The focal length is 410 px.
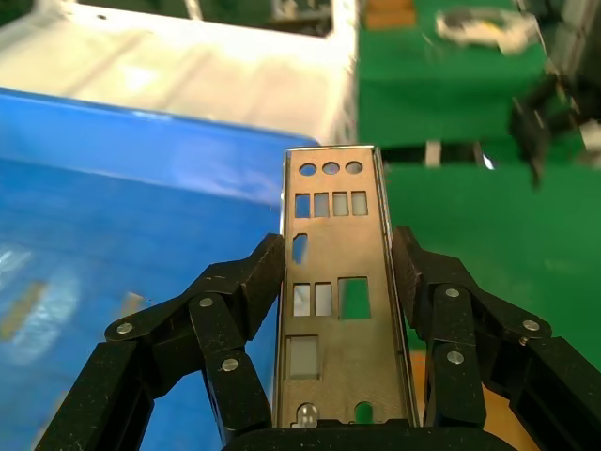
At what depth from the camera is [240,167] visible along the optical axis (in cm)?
34.7

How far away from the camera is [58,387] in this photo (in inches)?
9.90

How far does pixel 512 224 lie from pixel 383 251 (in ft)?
1.931

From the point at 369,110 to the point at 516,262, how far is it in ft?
2.389

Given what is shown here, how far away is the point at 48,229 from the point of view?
1.125 ft

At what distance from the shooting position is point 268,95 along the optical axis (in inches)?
19.63

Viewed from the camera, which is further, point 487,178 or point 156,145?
point 487,178

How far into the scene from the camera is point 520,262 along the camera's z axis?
0.608 metres

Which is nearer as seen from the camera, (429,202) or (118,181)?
(118,181)

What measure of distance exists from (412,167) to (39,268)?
673 millimetres

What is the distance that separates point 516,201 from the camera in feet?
2.306

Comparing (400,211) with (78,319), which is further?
(400,211)

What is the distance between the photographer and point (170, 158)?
14.14 inches

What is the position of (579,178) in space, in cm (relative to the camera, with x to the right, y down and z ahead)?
(50.4, -8.4, 72.0)

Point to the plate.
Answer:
(337, 320)

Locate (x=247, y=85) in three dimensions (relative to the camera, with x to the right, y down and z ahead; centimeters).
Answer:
(-6.6, -17.5, 51.3)

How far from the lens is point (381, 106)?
119.0 cm

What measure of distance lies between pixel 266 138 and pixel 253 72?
0.254m
